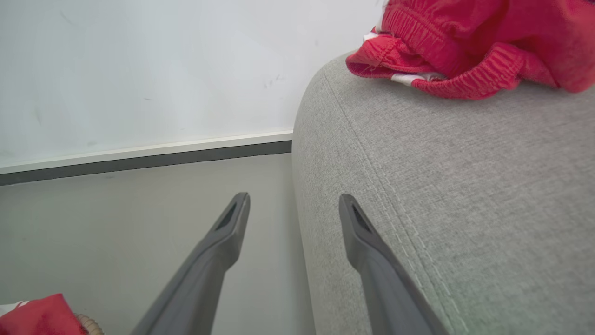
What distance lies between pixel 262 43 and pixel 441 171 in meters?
0.47

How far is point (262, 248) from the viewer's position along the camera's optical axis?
46.0 centimetres

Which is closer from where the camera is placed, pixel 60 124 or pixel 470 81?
pixel 470 81

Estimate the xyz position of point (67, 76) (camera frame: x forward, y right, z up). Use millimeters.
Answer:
(450, -483, 232)

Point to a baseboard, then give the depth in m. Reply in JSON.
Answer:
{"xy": [140, 158], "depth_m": 0.615}

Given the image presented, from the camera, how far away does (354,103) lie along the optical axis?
0.19 metres

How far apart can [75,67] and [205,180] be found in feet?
1.15

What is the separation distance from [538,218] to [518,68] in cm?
8.1

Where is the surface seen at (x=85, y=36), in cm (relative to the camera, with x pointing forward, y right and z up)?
(40.6, -40.3, 28.6)

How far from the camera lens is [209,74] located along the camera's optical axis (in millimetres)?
489

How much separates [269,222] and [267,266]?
0.335 ft

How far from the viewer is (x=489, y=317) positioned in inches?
3.07

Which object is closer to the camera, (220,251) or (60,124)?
(220,251)

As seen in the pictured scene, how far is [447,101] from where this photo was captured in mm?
146

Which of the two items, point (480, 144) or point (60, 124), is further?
point (60, 124)

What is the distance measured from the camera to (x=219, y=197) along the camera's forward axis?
21.84 inches

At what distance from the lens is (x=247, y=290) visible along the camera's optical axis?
1.323 feet

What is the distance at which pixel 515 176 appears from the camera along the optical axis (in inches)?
3.98

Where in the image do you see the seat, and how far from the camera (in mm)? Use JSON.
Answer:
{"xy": [465, 186], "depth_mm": 108}
